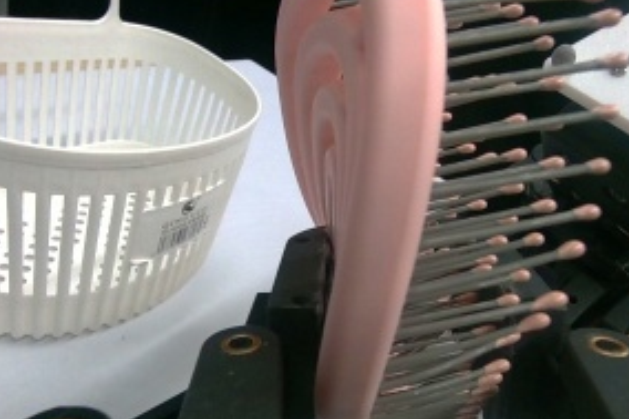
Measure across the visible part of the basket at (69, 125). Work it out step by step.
Physical span ~ 15.0 cm
Edge pixels: (70, 21), (70, 333)
Span in pixels = 333 - 21 = 312 px
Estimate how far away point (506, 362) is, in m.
0.077
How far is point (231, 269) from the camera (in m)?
0.297
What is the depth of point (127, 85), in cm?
27.6
